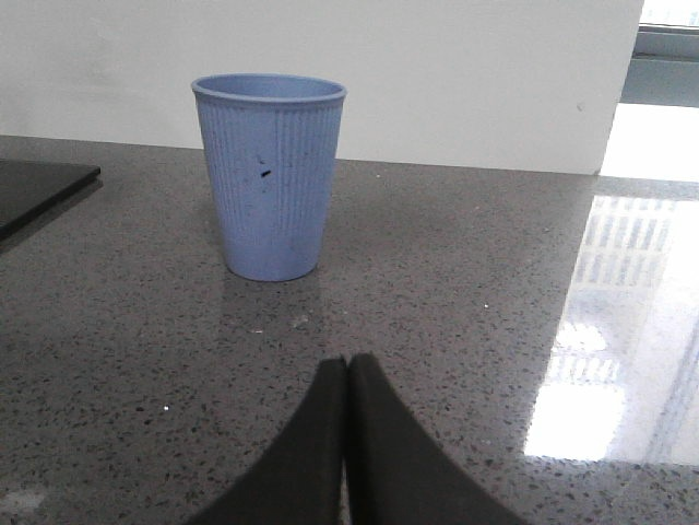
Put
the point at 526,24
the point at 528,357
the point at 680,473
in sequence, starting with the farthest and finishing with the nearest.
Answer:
the point at 526,24, the point at 528,357, the point at 680,473

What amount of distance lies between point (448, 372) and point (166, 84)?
1.398 feet

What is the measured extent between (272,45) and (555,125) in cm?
28.7

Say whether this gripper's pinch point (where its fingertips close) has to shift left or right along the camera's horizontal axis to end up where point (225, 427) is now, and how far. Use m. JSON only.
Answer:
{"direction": "left", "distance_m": 0.051}

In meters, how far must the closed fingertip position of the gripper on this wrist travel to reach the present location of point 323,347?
0.145

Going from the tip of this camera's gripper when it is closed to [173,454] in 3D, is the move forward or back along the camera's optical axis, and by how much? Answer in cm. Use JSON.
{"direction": "forward", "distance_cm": 7.9}

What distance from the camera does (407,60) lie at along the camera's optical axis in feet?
1.697

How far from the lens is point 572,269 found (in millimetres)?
357

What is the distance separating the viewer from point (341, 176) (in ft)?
1.645

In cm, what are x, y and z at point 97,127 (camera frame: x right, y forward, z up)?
(-26.2, 55.3, 12.6)

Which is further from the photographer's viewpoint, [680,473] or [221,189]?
[221,189]

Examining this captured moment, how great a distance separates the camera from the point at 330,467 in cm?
7.4

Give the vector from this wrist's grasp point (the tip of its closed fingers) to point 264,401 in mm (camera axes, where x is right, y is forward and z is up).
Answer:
(-38, 106, -31)

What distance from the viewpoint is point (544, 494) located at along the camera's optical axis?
191 millimetres

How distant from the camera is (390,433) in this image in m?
0.082

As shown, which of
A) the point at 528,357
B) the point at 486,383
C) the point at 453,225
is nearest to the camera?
the point at 486,383

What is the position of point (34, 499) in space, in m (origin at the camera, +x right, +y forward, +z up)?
(-0.104, 0.176, -0.081)

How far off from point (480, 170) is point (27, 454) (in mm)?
458

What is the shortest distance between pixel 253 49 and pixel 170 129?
11.9 cm

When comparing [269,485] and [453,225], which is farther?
[453,225]

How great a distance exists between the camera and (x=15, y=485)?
0.592ft

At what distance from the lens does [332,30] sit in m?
0.510

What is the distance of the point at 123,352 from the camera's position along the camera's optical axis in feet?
0.814

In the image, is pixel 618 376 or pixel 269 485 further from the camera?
pixel 618 376

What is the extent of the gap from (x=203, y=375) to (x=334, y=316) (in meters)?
0.077

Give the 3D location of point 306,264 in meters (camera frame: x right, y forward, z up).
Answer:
(-0.028, 0.319, -0.008)
